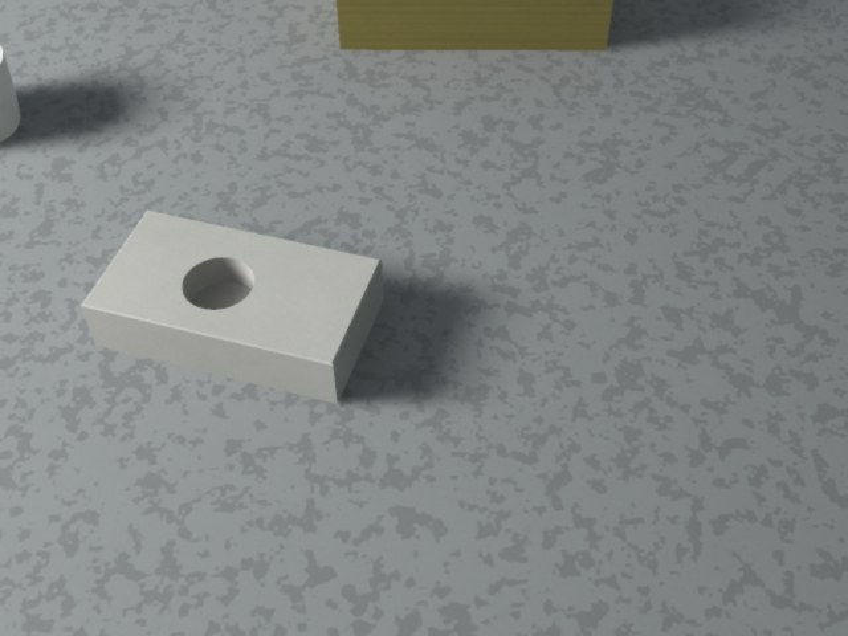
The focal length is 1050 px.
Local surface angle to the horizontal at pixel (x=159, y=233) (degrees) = 0
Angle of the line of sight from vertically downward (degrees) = 41
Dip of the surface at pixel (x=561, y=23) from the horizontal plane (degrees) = 90
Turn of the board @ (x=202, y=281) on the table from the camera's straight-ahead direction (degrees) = 73
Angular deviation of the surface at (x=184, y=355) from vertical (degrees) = 0
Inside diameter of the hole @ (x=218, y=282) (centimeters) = 2.1
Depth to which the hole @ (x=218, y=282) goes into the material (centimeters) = 1.0
